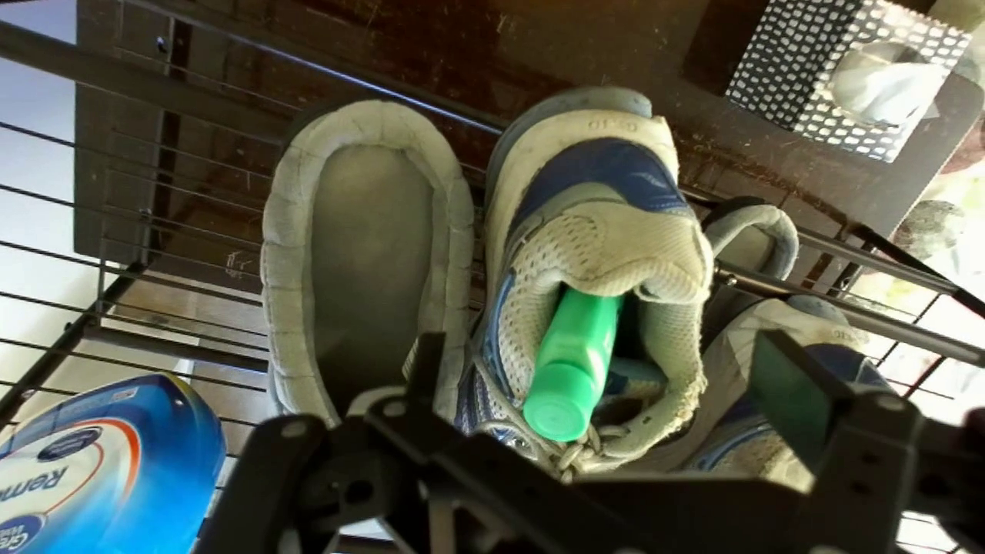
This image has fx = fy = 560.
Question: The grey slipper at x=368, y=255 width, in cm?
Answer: 8.7 cm

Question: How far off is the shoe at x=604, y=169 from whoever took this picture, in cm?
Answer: 20.5 cm

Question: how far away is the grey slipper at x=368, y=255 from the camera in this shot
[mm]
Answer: 255 mm

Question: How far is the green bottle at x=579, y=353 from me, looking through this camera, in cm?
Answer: 19.4 cm

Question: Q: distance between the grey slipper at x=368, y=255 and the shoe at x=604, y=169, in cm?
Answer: 11.3 cm

